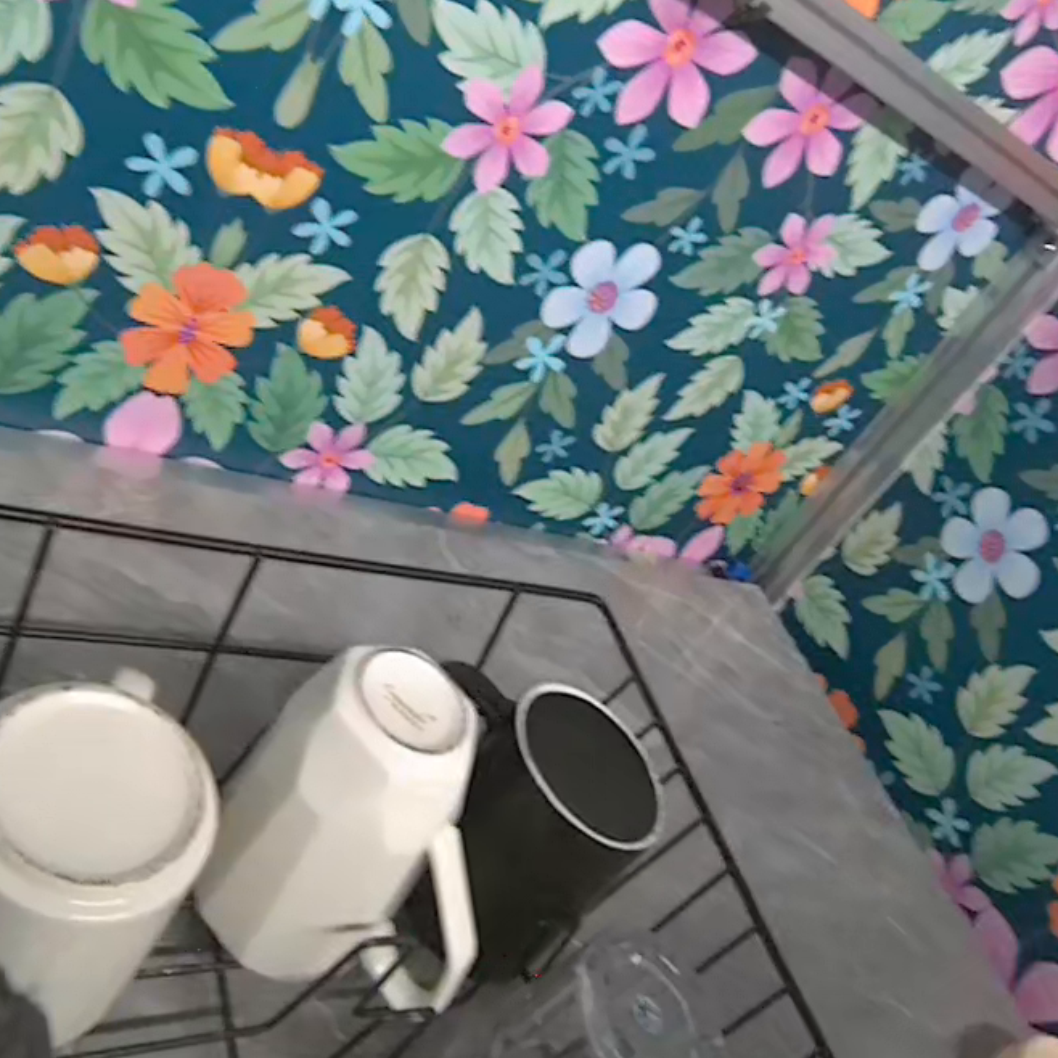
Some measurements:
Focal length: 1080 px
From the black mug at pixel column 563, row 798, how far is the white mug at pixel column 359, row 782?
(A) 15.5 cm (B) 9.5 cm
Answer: (B)
